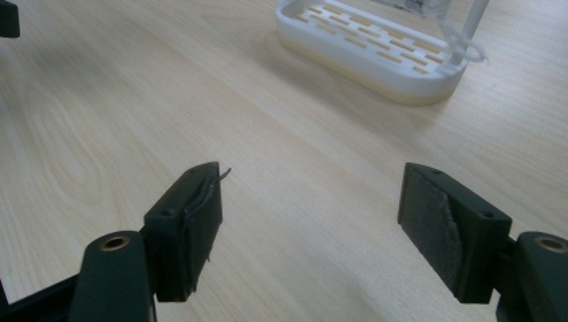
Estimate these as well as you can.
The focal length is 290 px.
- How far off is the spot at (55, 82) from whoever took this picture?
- 271 mm from the camera.
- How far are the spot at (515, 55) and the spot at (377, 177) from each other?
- ~152 mm
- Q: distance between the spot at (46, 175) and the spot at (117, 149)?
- Close to 54 mm.
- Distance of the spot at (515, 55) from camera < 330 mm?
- yes
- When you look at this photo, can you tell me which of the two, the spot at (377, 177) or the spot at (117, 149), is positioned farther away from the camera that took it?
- the spot at (117, 149)
